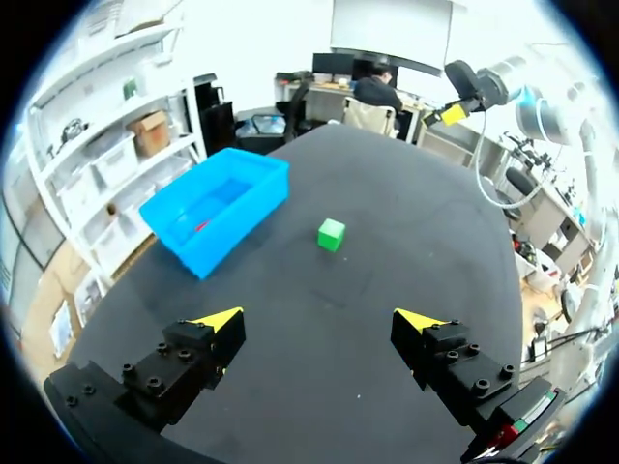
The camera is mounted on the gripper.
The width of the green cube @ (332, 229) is 3.5cm.
